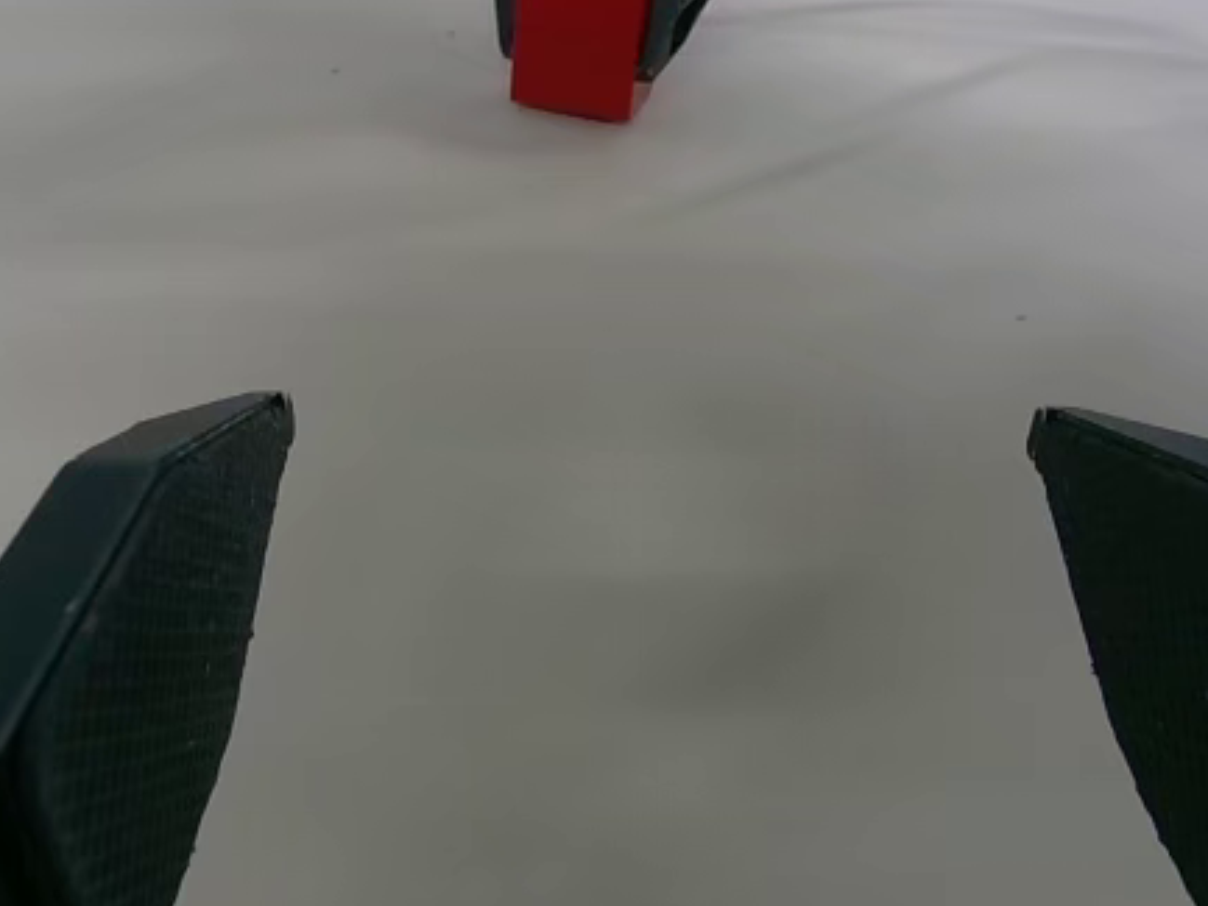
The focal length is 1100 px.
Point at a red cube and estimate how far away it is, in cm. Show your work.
Location: (590, 18)
Endpoints: (514, 6), (647, 28)
Size in pixels = sqrt((647 - 514)^2 + (28 - 6)^2) = 135 px
Actual size: about 3.0 cm
Depth = focal length * actual size / size in pixels = 1100 * 3.0 / 135 = 24.4 cm
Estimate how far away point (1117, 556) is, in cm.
8.7
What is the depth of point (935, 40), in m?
0.313
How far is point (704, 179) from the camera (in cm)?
23.4
